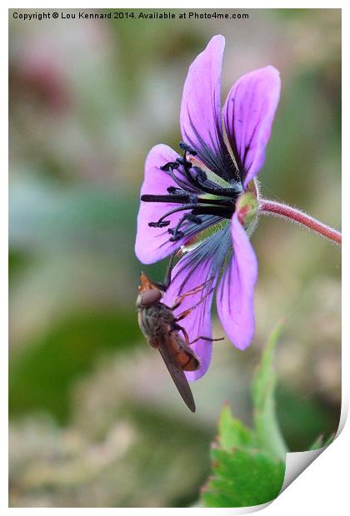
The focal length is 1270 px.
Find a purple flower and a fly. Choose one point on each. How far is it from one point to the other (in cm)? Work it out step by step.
Purple flower: at (210, 197), depth ≈ 9.3 cm
Fly: at (169, 331), depth ≈ 9.0 cm
Difference in the image plane ≈ 1.0 cm
Depth difference = 9.3 − 9.0 = 0.3 cm
Straight-line distance = √(difference in the image plane² + depth difference²) = √(1.0² + 0.3²) = 1.0 cm
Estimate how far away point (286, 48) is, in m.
0.108
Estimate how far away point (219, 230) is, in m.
0.094
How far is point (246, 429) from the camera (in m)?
0.108
